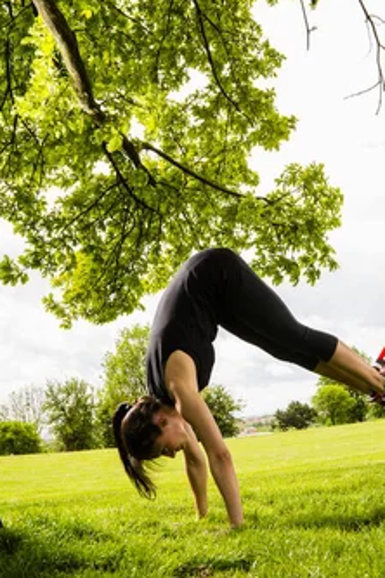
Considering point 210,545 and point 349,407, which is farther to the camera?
point 349,407

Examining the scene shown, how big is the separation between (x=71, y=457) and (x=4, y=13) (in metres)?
23.5

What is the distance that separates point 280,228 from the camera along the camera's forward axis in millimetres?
10302

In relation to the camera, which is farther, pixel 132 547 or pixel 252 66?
pixel 252 66

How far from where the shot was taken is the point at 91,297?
1107 cm

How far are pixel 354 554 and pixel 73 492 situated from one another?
34.6 ft

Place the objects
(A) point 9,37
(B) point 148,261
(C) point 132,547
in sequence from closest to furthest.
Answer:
(C) point 132,547, (A) point 9,37, (B) point 148,261

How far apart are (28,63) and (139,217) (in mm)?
2913

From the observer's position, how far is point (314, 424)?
188 feet

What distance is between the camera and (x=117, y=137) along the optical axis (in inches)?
296

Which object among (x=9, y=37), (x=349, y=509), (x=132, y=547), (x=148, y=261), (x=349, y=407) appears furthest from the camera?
(x=349, y=407)

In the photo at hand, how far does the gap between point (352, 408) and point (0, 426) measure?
29.8 meters

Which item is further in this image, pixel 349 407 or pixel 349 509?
pixel 349 407

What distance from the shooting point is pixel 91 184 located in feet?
33.7

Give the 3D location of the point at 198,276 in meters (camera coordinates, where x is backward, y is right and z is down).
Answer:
(-4.65, 0.05, -0.10)

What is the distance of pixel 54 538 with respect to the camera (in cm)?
419

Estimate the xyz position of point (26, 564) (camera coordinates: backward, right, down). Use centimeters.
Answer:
(-355, -91, 151)

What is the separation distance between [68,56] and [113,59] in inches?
82.0

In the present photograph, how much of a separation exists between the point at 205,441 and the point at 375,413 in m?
55.9

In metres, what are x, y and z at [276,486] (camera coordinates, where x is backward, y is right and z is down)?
(-8.46, 1.14, 2.64)

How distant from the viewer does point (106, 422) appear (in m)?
50.7

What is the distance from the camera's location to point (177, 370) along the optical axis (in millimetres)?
4549

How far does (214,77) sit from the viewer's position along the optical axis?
1042cm
